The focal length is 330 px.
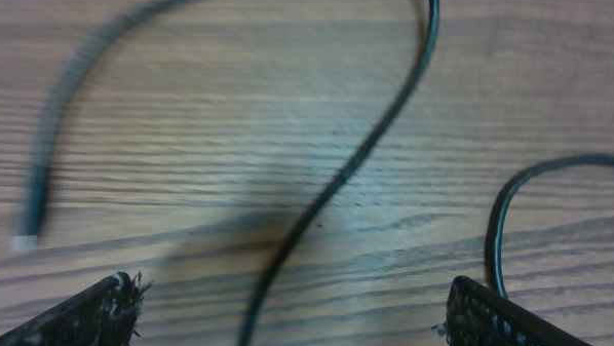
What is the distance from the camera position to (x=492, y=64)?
6.58 inches

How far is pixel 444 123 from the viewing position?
16.1 cm

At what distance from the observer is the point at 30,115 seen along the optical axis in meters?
0.16

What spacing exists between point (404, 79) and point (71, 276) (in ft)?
0.59

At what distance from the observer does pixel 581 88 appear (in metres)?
0.17

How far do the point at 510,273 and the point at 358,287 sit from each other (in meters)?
0.07

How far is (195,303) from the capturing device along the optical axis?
0.14 meters

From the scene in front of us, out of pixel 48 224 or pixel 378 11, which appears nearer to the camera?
pixel 48 224

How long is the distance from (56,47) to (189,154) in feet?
0.29

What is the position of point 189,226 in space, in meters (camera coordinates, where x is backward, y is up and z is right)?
(-0.150, -0.024, -0.053)

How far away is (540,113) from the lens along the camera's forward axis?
0.16 m

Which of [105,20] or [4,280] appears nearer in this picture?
[4,280]

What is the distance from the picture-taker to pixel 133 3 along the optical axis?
6.59 inches

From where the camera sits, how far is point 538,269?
152 mm

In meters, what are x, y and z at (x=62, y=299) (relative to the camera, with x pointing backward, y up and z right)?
(-0.143, -0.056, -0.108)

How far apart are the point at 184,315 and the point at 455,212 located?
130 mm

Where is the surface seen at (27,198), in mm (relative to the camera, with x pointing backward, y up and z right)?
(-150, -12, -130)

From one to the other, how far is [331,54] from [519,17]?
3.90 inches

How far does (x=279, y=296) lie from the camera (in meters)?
0.15

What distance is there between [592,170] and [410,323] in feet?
0.37
